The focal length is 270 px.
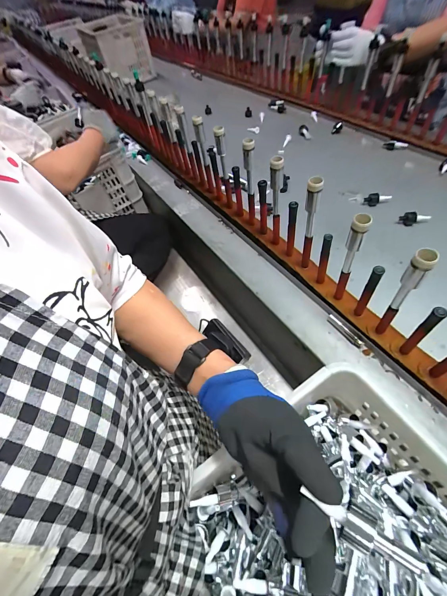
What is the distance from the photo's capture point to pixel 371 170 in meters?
0.982

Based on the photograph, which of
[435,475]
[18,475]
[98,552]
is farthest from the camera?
[435,475]

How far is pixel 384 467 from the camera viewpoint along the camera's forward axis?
0.397 meters

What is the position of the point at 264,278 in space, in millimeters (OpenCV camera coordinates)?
(100, -46, 647)

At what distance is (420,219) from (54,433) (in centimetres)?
87.1

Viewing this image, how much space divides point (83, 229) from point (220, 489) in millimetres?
384

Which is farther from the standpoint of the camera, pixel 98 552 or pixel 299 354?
pixel 299 354

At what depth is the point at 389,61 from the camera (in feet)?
3.353

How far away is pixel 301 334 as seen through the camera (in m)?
0.563

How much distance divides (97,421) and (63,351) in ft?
0.139

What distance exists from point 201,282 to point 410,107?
1.101 m

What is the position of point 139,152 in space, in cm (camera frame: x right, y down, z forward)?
(-33.8, -58.8, 109.1)

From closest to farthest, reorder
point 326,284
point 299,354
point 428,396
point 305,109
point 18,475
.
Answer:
point 18,475 → point 428,396 → point 326,284 → point 299,354 → point 305,109

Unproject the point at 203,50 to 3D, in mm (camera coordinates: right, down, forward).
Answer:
(-119, -1467, 1601)

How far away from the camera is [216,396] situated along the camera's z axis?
0.291 m

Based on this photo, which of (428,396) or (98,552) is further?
(428,396)

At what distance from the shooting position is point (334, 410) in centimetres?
45.6

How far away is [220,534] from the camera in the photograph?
36.7 cm

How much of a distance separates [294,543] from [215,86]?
78.58 inches

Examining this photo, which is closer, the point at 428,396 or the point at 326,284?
the point at 428,396

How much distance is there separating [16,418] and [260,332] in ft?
2.213

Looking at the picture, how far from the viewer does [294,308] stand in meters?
0.593

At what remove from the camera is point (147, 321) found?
1.139ft
